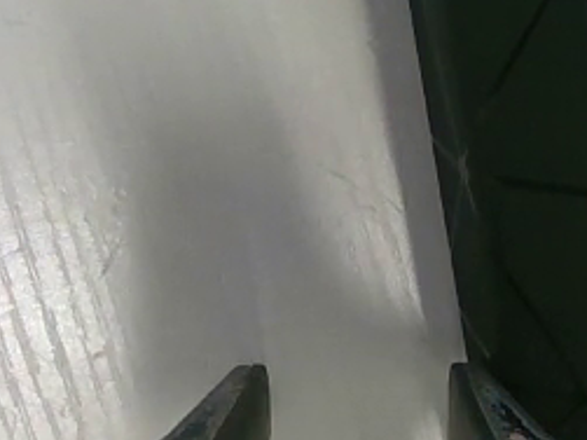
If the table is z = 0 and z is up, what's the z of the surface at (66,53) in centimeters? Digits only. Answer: 0.0
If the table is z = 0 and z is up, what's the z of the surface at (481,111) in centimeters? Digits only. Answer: 2.6
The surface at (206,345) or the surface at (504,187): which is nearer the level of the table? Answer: surface at (206,345)
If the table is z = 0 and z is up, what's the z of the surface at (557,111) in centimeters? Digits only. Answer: 3.1
